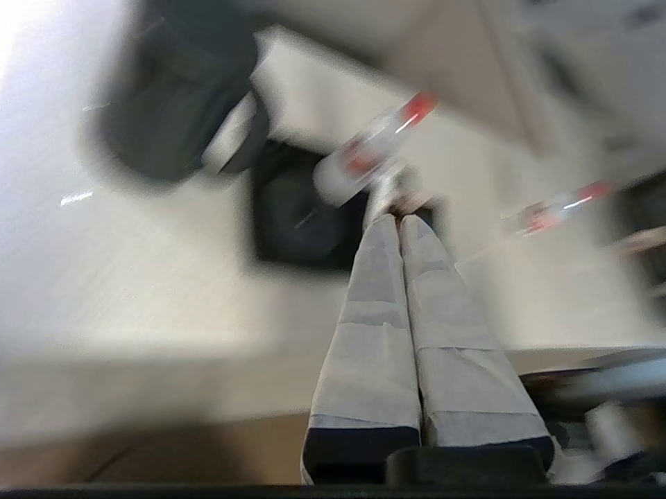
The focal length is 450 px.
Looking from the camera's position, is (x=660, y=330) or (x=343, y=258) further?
(x=660, y=330)

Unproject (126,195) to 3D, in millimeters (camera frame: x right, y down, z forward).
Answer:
(-266, -70, 593)

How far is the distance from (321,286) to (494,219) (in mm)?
575

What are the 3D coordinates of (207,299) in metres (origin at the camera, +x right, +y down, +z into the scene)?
(-0.162, 0.064, 0.592)

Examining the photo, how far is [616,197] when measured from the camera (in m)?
1.545

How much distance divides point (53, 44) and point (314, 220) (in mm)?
433

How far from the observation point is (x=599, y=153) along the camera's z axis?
1.727 metres

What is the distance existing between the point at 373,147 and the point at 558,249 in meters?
0.764

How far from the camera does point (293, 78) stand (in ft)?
2.890

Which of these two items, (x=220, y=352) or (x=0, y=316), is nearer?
(x=0, y=316)

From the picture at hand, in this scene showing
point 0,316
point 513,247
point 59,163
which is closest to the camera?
point 0,316

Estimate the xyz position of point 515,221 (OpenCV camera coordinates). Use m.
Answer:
(0.445, -0.069, 1.072)

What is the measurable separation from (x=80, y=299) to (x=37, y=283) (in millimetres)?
45

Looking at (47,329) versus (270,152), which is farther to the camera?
(270,152)

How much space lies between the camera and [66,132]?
587 millimetres

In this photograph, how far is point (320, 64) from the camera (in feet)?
3.064

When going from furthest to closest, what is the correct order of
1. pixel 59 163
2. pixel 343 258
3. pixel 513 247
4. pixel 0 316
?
pixel 513 247 > pixel 343 258 > pixel 59 163 > pixel 0 316

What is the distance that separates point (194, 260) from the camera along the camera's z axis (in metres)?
0.606

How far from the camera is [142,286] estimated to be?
1.818 feet

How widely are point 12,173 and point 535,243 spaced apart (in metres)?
1.081

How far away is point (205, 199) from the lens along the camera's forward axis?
65.6 centimetres

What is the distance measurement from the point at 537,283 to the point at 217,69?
0.899m

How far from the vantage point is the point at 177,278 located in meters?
0.582
